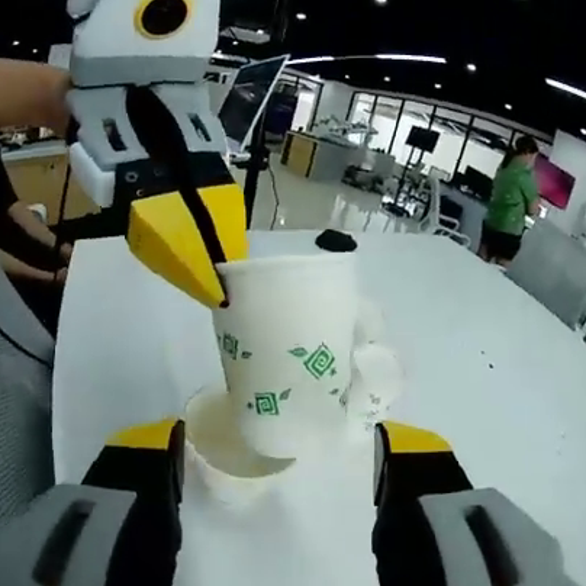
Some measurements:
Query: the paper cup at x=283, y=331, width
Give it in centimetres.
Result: 5.2cm
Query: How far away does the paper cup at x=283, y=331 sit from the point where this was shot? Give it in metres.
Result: 0.107m
